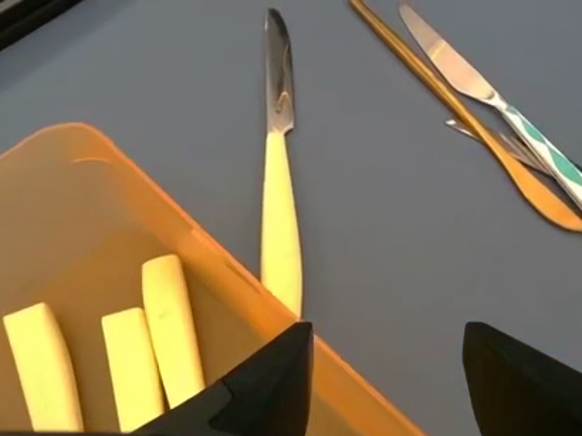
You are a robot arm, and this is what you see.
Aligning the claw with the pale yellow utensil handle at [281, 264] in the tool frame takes 0.041 m to the left and 0.022 m down.
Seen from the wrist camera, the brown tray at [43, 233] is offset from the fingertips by 0.161 m to the left.
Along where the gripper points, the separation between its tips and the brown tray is 0.121 m.
